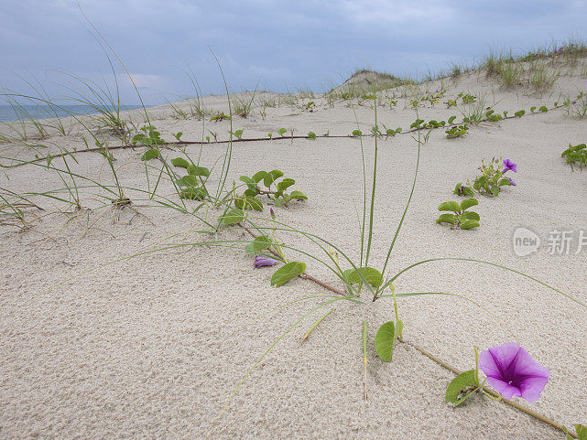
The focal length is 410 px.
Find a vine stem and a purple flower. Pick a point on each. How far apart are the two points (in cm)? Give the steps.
Vine stem: pixel (497, 394), depth ≈ 36.3 cm
Purple flower: pixel (514, 371), depth ≈ 35.1 cm
Difference in the image plane ≈ 2.6 cm
Depth difference = 36.3 - 35.1 = 1.2 cm
Total distance = √(difference in the image plane² + depth difference²) = √(2.6² + 1.2²) = 2.9 cm
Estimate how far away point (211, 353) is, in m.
0.388
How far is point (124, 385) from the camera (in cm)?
35.6
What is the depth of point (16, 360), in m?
0.370
